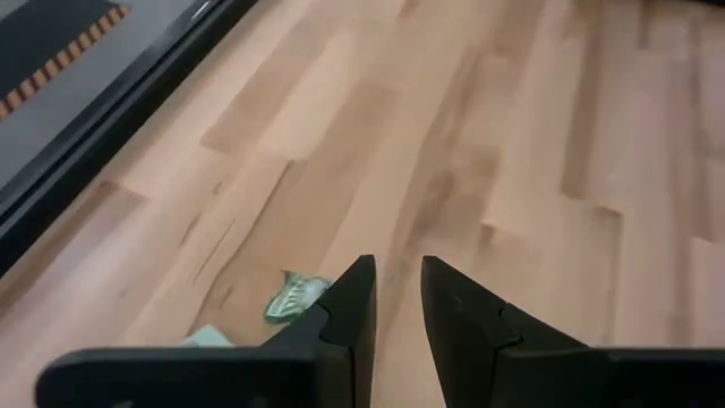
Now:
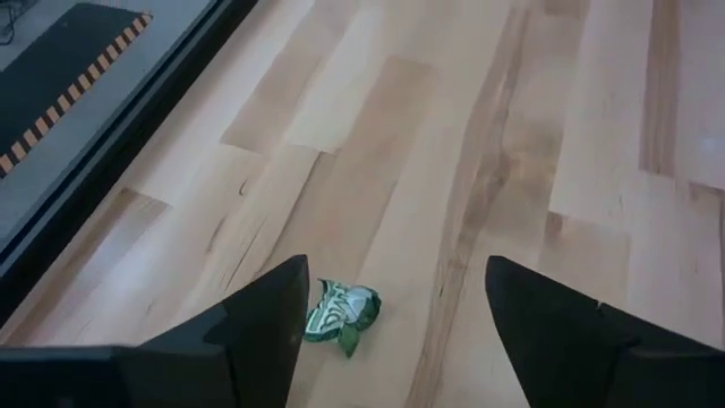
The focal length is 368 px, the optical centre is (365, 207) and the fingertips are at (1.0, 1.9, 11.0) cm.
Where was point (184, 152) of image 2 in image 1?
[164, 151]
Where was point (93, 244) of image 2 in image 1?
[71, 231]
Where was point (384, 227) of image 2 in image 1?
[343, 229]
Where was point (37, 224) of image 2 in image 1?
[27, 202]
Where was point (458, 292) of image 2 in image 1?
[401, 289]
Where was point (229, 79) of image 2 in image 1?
[211, 87]
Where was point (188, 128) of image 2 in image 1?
[169, 129]
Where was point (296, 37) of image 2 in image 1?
[275, 54]
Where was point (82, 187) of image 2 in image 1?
[70, 172]
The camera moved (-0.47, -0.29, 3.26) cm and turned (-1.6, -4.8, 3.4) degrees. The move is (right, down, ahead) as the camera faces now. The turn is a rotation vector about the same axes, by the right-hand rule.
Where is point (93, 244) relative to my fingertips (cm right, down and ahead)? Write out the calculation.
In image 1: (71, 231)
Lens distortion: small
Without the rotation = (71, 231) rotated by (1.6, 4.8, -3.4) degrees = (120, 235)
Parallax in x = 120 − 93 = 27 px
Pixels from centre = 120 − 365 = -245 px
Depth = (focal length × move right − pixels from centre × move ahead) / parallax = (368 × (-0.47) − (-245) × 3.26) / 27 = (-172.96 − (-798.7)) / 27 = 625.74 / 27 = 23.2 cm
Right of the camera ≈ -17.4 cm
Down from the camera ≈ 2.4 cm
From the fingertips = (right, down, depth) − fingertips = (-17.4, 2.4, 23.2) − (1.0, 1.9, 11.0) = (-18.4, 0.5, 12.2) cm
Between the fingers? no
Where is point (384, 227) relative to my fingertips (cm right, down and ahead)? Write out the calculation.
In image 1: (343, 229)
Lens distortion: small
Without the rotation = (343, 229) rotated by (1.6, 4.8, -3.4) degrees = (375, 219)
Parallax in x = 375 − 384 = -9 px, too small to triangulate
Depth by eye ≈ 21.9 cm
Right of the camera = (x − centre x) × depth / focal length = (384 − 365) × 21.9 / 368 = 1.1 cm
Down from the camera = (y − centre y) × depth / focal length = (227 − 207) × 21.9 / 368 = 1.2 cm
From the fingertips = (right, down, depth) − fingertips = (1.1, 1.2, 21.9) − (1.0, 1.9, 11.0) = (0.1, -0.7, 10.9) cm
Between the fingers? no
